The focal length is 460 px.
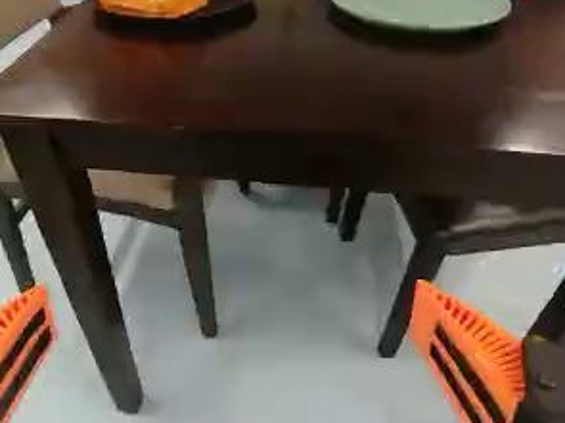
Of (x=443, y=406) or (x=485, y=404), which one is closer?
(x=485, y=404)

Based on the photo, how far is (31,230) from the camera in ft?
4.03

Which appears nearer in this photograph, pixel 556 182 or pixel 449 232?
pixel 556 182

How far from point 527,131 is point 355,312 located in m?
0.73

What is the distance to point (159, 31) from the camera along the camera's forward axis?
59.6cm

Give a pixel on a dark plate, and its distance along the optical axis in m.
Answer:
(230, 8), 0.625 m

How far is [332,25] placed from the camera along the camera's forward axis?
0.63 metres

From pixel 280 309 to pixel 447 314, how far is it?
0.96m

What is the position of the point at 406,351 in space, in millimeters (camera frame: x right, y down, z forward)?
(272, 310, 1058)

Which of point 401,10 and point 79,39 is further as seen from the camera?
point 401,10

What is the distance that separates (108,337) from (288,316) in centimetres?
48.1

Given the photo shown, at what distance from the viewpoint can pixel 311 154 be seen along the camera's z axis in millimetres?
456

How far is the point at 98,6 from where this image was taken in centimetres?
63.6

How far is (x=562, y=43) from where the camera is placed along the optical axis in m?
0.62

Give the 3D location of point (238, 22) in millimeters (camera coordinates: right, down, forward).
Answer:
(-64, -267, 632)

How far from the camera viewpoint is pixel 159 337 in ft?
3.34

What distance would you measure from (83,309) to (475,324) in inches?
24.36

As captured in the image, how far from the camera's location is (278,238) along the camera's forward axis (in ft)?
4.15

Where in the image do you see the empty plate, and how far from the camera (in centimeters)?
(420, 0), 69.8 centimeters

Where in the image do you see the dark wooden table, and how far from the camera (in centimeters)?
(370,104), 48.0 centimeters
